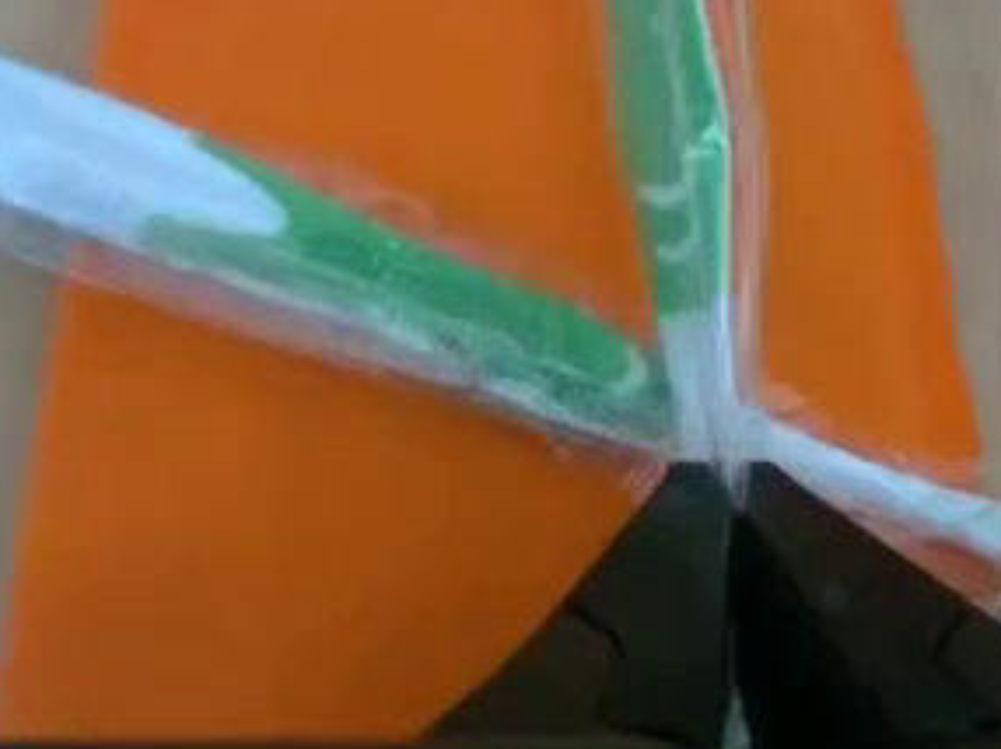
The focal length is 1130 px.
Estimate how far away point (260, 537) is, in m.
0.105
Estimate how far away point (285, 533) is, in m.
0.106
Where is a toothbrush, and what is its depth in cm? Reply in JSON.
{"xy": [47, 169], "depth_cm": 10.9}
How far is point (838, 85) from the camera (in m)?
0.146
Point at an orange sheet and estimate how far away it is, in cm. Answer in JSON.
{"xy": [302, 540], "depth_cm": 10.6}
